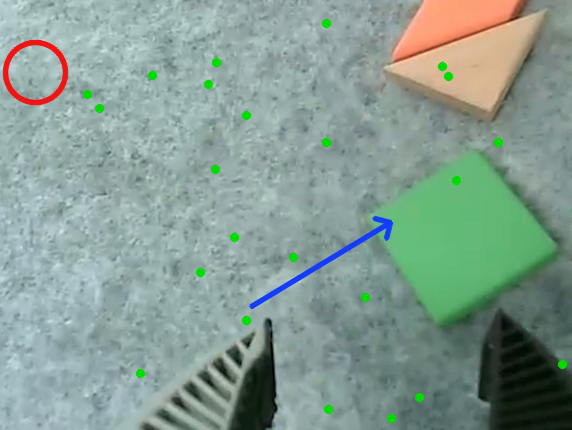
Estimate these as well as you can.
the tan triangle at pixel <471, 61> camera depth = 0.160 m.
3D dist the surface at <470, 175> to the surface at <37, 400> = 0.138 m.
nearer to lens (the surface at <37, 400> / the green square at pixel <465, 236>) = The green square at pixel <465, 236>.
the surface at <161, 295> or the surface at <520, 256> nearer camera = The surface at <520, 256>.
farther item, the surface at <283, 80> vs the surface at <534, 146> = The surface at <283, 80>.
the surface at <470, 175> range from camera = 0.151 m.
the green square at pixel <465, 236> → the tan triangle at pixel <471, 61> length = 0.049 m.
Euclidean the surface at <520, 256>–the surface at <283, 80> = 0.085 m.
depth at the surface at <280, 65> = 0.181 m.
